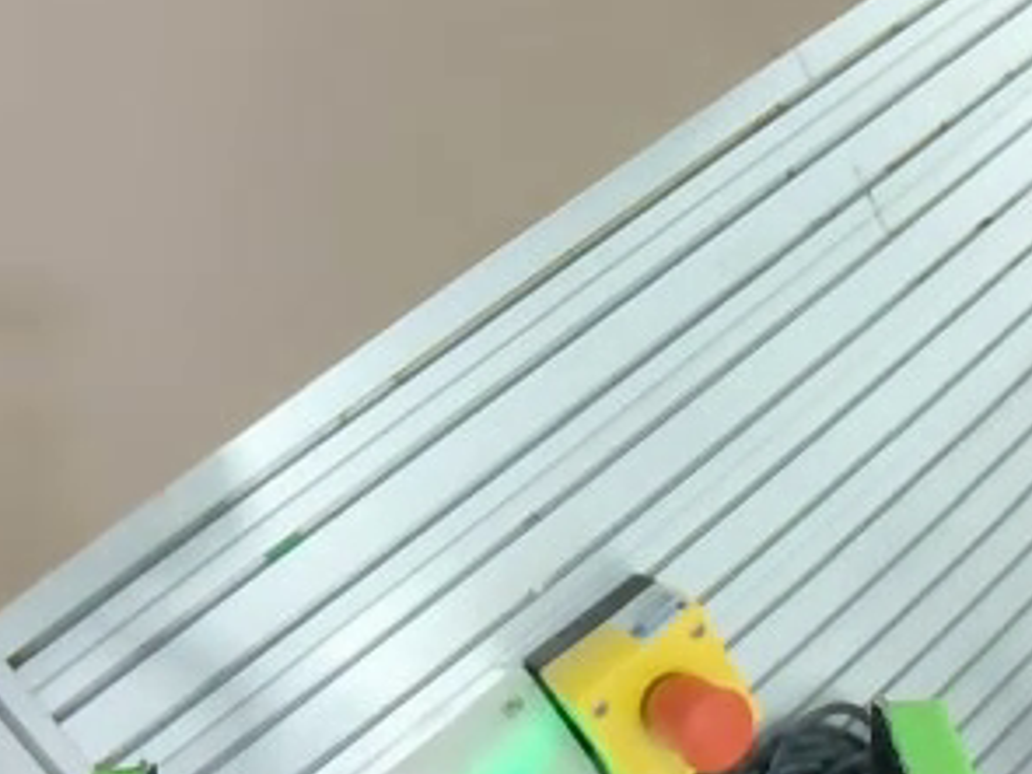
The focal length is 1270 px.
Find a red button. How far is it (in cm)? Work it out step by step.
Pixel: (690, 716)
Edge pixels: (659, 684), (746, 754)
Size in pixels = √((746 − 659)² + (754 − 684)²) = 112 px
Physical size ≈ 4.9 cm
Distance from the camera = focal length × physical size / size in pixels = 1270 × 4.9 / 112 = 55.6 cm
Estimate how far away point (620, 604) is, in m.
0.601
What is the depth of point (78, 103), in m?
0.361
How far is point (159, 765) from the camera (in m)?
0.531
